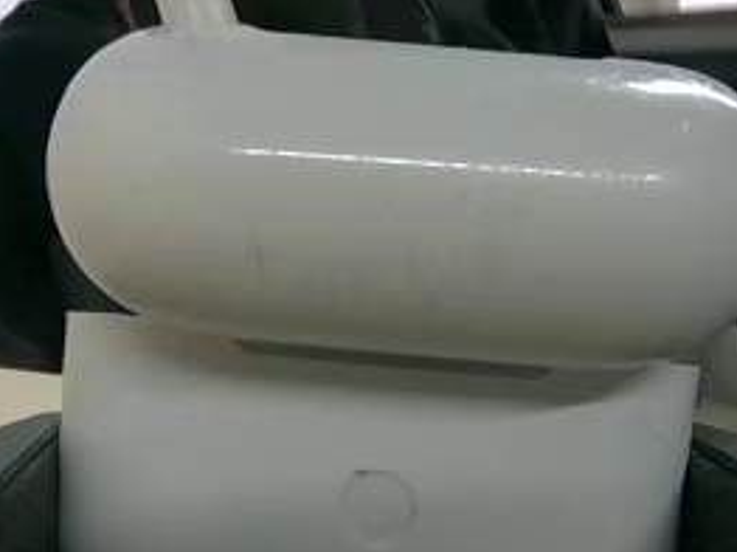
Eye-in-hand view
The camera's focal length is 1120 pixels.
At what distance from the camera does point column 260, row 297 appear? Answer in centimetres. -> Approx. 7.9 centimetres
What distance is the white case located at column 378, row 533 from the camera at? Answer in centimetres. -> Approx. 8.4 centimetres
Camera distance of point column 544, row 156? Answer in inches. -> Approx. 3.1 inches
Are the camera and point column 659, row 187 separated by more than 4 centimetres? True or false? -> True
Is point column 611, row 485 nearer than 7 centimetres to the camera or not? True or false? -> False
